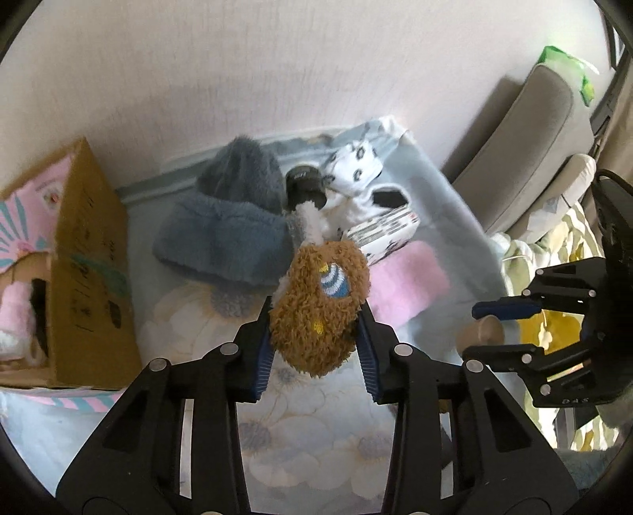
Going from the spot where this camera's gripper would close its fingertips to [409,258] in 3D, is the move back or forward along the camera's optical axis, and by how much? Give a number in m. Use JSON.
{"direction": "forward", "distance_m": 0.093}

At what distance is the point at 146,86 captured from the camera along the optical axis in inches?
4.41

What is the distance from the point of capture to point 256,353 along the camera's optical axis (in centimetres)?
8.0

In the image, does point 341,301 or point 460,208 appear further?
point 460,208

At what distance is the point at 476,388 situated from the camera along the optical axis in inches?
2.17

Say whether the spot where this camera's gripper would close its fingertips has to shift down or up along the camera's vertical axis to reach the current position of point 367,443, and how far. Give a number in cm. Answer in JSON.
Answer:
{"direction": "down", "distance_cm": 11.3}

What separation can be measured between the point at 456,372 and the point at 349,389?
0.421 ft

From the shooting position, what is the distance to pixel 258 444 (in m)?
0.151

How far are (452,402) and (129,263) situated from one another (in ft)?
0.865

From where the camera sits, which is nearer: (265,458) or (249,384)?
(249,384)

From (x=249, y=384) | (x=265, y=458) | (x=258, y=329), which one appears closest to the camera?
(x=249, y=384)

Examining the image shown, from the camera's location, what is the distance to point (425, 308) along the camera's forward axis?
0.683ft

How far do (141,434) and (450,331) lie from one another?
0.776ft

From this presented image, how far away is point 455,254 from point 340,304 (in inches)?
7.88

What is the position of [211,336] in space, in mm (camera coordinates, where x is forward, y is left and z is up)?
(194, 91, -67)

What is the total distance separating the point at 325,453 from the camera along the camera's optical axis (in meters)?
0.149

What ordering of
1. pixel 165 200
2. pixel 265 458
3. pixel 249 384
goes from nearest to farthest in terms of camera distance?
1. pixel 249 384
2. pixel 265 458
3. pixel 165 200

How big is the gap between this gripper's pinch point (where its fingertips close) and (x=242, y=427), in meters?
0.120

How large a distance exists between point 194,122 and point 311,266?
0.565 feet

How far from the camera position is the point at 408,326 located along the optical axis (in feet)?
0.662

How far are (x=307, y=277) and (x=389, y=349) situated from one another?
0.044m

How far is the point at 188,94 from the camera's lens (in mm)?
144

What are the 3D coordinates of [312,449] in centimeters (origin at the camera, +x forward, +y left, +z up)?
(15.1, 0.2, -15.0)

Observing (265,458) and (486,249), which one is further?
(486,249)

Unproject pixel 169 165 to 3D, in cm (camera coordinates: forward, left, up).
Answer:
(18.6, 13.6, 8.8)

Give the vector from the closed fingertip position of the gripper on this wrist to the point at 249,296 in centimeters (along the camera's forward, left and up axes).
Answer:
(8.2, 5.9, 0.2)

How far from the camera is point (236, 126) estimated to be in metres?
0.204
